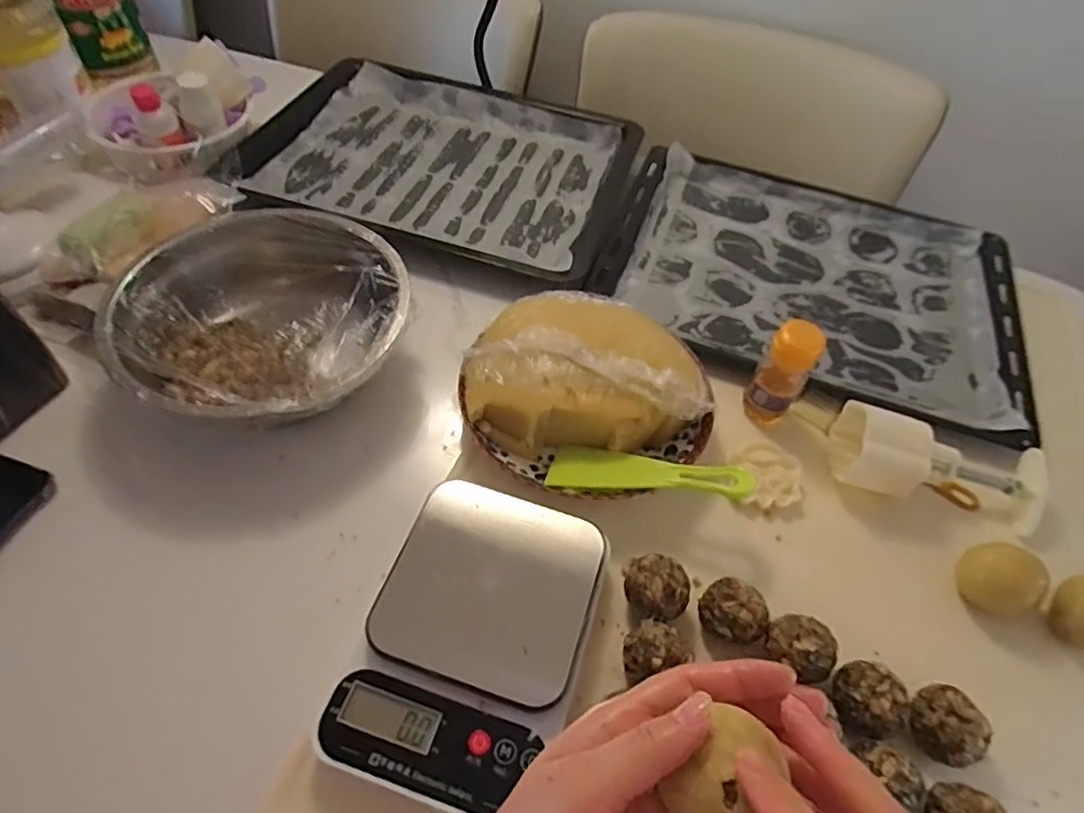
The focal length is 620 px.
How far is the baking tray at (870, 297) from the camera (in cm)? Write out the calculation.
Edge pixels: (592, 270), (1034, 396)
Actual size ≈ 46.0 cm
Size in pixels = √((1034 - 592)² + (396 - 270)²) = 460 px
Depth = focal length · actual size / size in pixels = 620 · 46.0 / 460 = 62.0 cm
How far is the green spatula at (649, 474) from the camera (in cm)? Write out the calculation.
Edge pixels: (550, 467), (755, 480)
Actual size ≈ 14.5 cm
Size in pixels = √((755 - 550)² + (480 - 467)²) = 205 px
Depth = focal length · actual size / size in pixels = 620 · 14.5 / 205 = 43.9 cm
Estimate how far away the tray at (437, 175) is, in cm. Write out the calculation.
Edge pixels: (242, 140), (606, 239)
Actual size ≈ 40.5 cm
Size in pixels = √((606 - 242)² + (239 - 140)²) = 377 px
Depth = focal length · actual size / size in pixels = 620 · 40.5 / 377 = 66.6 cm
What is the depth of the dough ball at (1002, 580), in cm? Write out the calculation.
Edge pixels: (954, 580), (1050, 580)
Actual size ≈ 6.5 cm
Size in pixels = 1050 - 954 = 96 px
Depth = focal length · actual size / size in pixels = 620 · 6.5 / 96 = 42.0 cm
